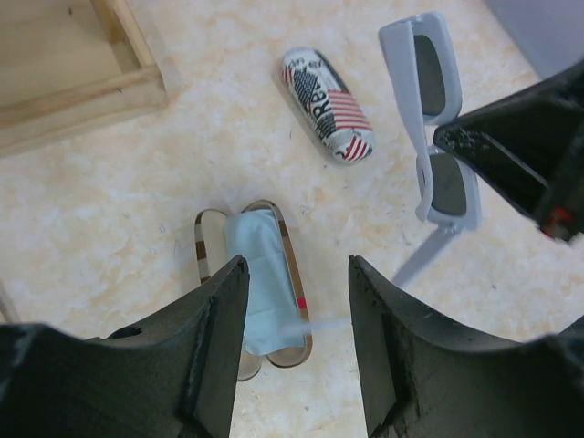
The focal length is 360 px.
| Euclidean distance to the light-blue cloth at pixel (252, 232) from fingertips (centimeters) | 20 |
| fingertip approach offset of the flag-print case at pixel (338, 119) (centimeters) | 27 |
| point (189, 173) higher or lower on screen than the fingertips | higher |
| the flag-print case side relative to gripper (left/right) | right |
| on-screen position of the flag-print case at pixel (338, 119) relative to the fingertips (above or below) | above |
